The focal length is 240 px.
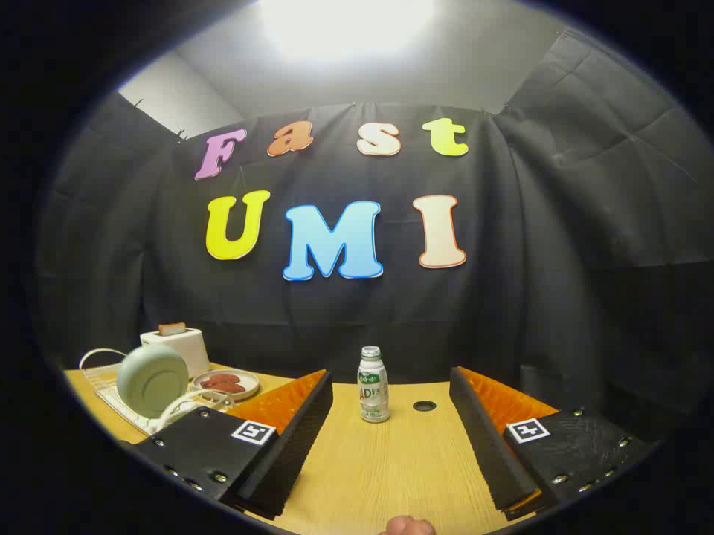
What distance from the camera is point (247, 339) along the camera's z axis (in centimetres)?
82.8

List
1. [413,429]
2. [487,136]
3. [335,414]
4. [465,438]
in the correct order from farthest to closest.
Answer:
[487,136], [335,414], [413,429], [465,438]

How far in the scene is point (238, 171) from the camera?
93.2 centimetres

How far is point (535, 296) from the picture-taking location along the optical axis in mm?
633

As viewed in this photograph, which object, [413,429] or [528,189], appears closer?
[413,429]

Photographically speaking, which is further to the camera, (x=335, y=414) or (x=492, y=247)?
(x=492, y=247)

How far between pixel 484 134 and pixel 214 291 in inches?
54.02

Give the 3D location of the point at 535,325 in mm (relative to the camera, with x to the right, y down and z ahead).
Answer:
(567, 215, 611)

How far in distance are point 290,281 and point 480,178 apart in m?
0.83

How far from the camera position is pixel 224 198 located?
0.92 metres

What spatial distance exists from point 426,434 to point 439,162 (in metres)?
1.00

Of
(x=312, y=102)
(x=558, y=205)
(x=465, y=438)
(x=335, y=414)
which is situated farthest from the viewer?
(x=312, y=102)

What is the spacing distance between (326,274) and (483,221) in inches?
23.49

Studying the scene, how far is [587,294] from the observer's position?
440 mm

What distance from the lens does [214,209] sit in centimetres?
91.4

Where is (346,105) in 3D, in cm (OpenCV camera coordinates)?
(-8.8, -89.4, 93.0)

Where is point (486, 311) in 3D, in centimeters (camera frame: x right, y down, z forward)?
(44.2, 17.4, 74.0)

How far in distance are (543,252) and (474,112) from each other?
859 mm

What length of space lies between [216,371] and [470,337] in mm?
865

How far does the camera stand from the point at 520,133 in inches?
26.67

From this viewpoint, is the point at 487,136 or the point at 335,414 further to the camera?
the point at 487,136

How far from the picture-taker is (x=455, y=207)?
0.80 m

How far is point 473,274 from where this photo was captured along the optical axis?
2.496ft
